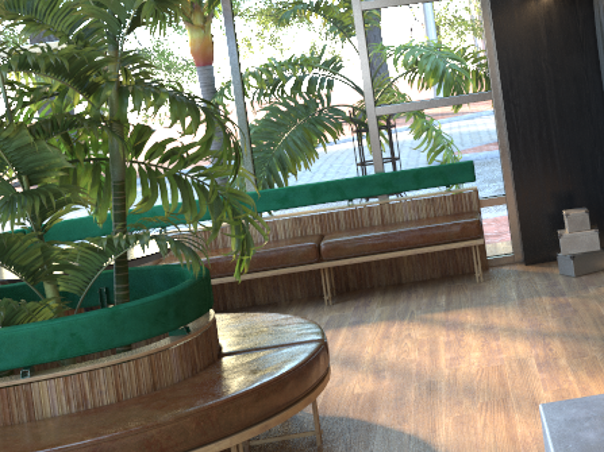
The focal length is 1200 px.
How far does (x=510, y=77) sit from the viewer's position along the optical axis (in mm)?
8881

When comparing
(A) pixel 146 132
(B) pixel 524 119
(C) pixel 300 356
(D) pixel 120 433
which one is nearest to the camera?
(D) pixel 120 433

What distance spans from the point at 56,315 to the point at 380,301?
3293mm

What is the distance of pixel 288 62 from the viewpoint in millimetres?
9292

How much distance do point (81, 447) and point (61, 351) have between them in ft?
1.82

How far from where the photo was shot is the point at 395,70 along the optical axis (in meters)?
9.20

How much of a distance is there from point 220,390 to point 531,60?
4600mm

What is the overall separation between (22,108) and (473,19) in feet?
13.4

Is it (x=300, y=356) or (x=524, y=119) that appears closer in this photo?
(x=300, y=356)

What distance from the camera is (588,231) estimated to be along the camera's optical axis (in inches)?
328

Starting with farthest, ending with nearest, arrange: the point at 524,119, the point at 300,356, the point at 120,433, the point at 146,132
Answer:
the point at 524,119 → the point at 146,132 → the point at 300,356 → the point at 120,433

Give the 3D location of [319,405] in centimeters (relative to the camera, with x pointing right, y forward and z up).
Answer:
(11, 641, -90)

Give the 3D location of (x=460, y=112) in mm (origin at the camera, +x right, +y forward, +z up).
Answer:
(1190, 9196, 855)

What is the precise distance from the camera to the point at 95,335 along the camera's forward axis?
207 inches

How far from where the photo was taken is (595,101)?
29.0 ft

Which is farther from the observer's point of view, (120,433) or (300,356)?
(300,356)

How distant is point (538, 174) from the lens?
29.4 feet

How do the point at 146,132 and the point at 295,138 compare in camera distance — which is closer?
the point at 146,132

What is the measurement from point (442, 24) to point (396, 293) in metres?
2.06

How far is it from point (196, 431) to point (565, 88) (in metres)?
4.89

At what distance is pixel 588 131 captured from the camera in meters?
8.88

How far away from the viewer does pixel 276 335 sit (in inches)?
235

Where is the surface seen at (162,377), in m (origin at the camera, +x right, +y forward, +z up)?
(-0.56, 5.40, -0.62)
